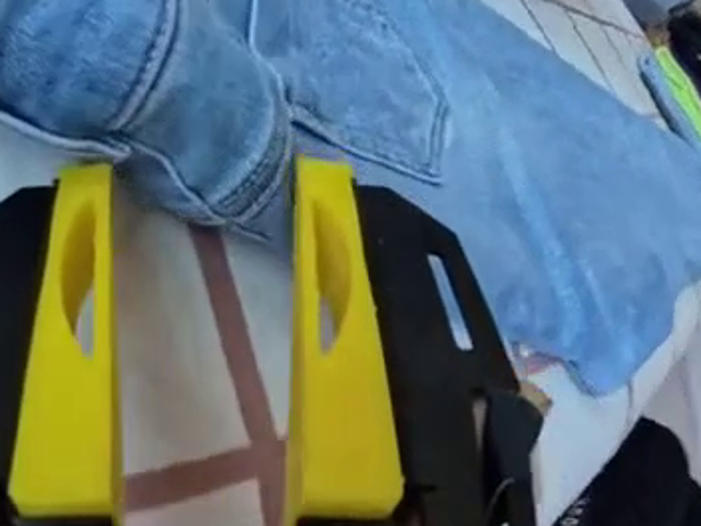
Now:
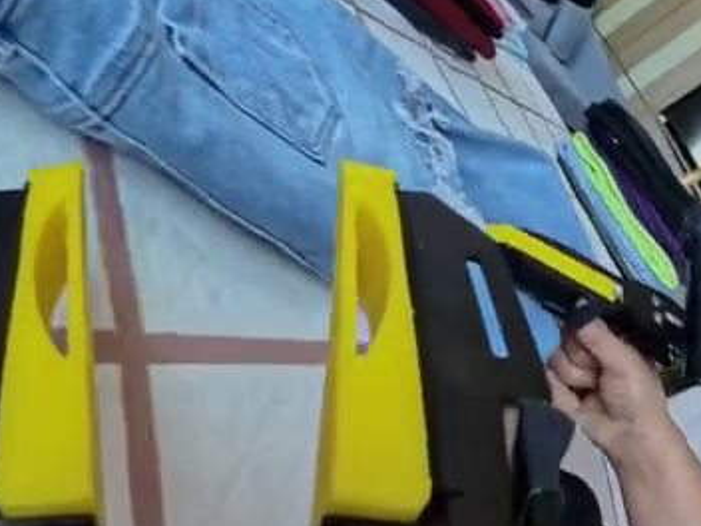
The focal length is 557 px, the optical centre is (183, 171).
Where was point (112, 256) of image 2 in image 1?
[241, 361]
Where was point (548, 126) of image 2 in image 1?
[628, 38]
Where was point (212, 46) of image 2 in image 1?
[316, 78]
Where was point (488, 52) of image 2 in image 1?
out of view
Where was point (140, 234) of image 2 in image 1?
[265, 324]
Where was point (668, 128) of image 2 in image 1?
out of view
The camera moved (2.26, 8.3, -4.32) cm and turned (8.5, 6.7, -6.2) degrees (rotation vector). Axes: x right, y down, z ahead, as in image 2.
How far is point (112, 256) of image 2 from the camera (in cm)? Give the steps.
In image 1: (241, 361)
Lens distortion: small
Without the rotation = (241, 361) rotated by (-8.5, -6.7, 6.2) degrees = (151, 460)
Shift in y = 460 − 256 = 204 px
Pixels from centre = 460 − 171 = 289 px
Depth = (focal length × move down − pixels from centre × move ahead) ÷ shift = (557 × 8.3 − 289 × (-4.32)) ÷ 204 = (4623.1 − (-1248.48)) ÷ 204 = 5871.58 ÷ 204 = 28.8 cm
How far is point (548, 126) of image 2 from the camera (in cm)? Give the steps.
In image 1: (628, 38)
Lens distortion: too large to triangulate
Estimated depth ≈ 131.5 cm
